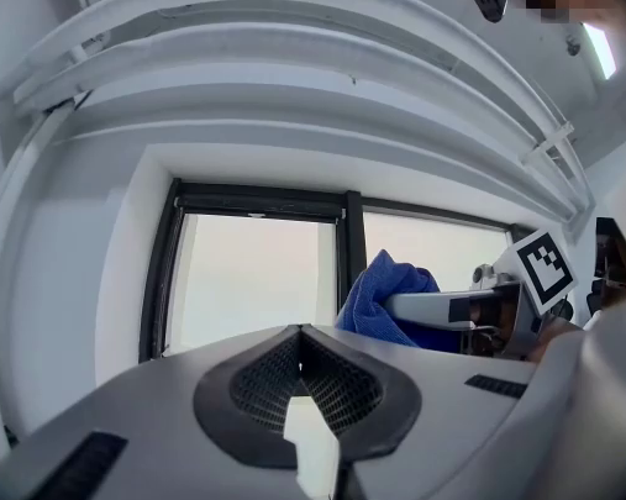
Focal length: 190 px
Which sits further from the lens, the cloth seen at (368, 303) or pixel (419, 110)? Tell me briefly.
Answer:
pixel (419, 110)
How far away from the viewer does pixel (190, 315) sit? Tell me briefly.
Answer:
It's about 0.751 meters away.
Now determine: pixel (253, 298) or pixel (463, 227), which is farther from the camera? Tell me briefly.
Answer:
My answer is pixel (463, 227).
How much distance separates the camera from pixel (215, 215)? Tell me briefly.
Answer:
Close to 0.873 meters.
What distance separates pixel (325, 229) from the cloth seen at (368, 303)? Tell me briefly.
Answer:
My estimate is 0.836 meters.
